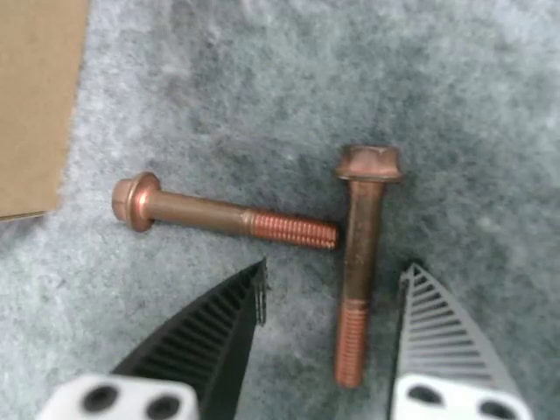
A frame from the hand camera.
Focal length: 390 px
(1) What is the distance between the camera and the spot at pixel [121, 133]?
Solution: The depth is 14.3 cm.
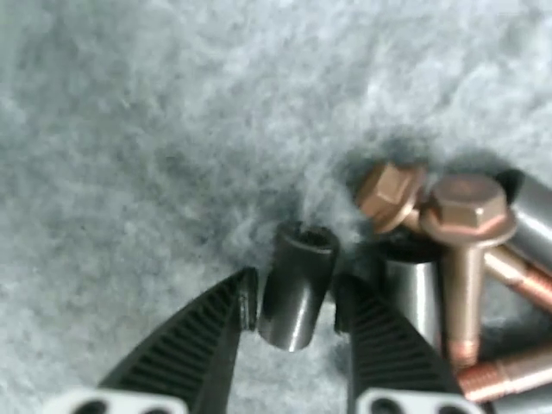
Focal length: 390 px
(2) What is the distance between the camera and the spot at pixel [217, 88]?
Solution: The depth is 12.6 cm.
